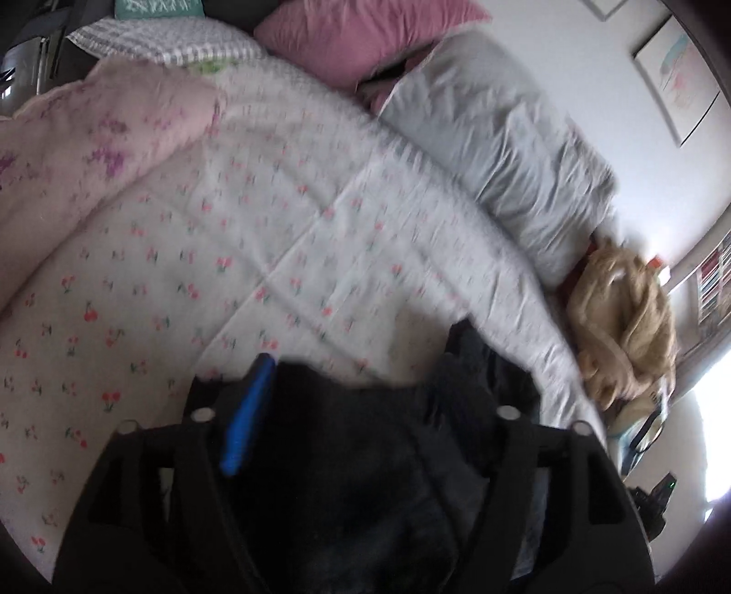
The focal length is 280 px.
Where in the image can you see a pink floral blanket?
(92, 133)

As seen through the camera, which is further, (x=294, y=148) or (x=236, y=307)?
(x=294, y=148)

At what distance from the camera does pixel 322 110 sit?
0.391 meters

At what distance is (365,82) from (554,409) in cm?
91.1

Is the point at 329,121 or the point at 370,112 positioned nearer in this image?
the point at 329,121

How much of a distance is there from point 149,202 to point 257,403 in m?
0.224

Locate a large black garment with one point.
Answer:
(346,438)

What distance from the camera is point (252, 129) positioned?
0.308 metres

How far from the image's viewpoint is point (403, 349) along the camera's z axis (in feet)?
0.917

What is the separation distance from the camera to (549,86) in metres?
0.533

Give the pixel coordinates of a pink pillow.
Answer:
(357, 36)

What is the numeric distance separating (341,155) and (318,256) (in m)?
0.173

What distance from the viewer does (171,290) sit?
0.585ft

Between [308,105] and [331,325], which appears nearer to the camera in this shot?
[331,325]

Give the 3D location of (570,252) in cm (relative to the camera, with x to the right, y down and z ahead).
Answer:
(64.0, -11.5, 67.0)

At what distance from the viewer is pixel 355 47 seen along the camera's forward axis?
1.674 feet

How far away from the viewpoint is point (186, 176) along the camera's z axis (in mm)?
230

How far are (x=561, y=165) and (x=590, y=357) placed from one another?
1.752ft

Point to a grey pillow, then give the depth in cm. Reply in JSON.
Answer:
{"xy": [494, 151], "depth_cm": 54.9}

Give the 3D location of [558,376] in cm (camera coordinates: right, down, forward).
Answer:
(47.2, 20.3, 52.2)

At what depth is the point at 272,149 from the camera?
1.012 feet
